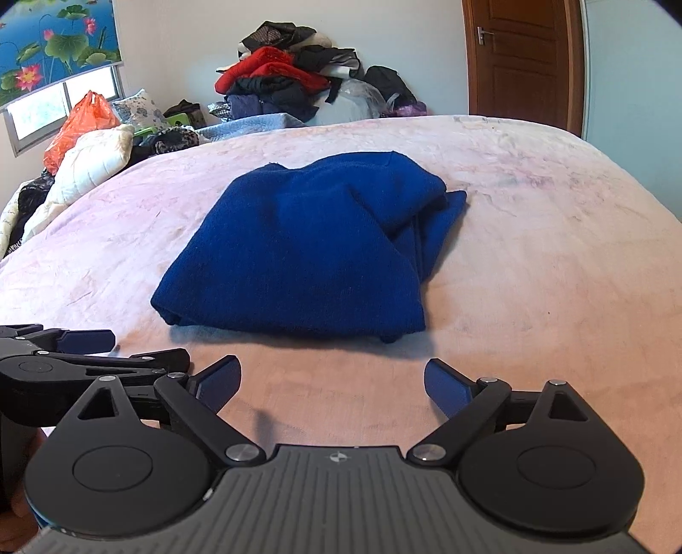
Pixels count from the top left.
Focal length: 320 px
Checking pixel (x=337, y=506) against pixel (x=461, y=398), the one with less depth is pixel (x=337, y=506).
For pixel (x=458, y=43) versus pixel (x=189, y=411), the deeper object is pixel (x=458, y=43).
The depth of pixel (x=108, y=405) is 69 mm.
